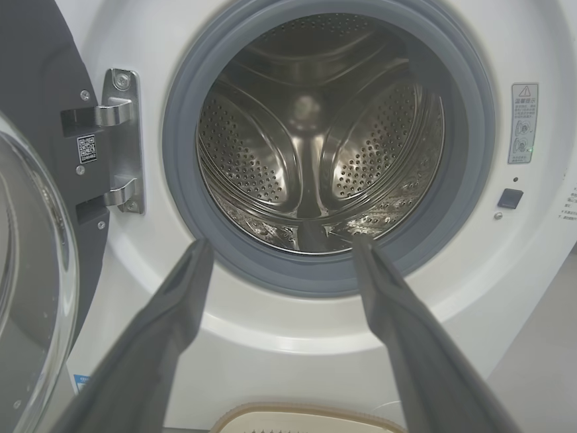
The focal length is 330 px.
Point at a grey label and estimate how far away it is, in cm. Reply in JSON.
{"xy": [525, 91], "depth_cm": 30.1}
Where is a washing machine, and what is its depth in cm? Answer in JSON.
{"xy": [293, 102], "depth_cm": 62.6}
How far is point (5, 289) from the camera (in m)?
0.20
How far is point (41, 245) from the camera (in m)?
0.17
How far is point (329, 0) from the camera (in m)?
0.26
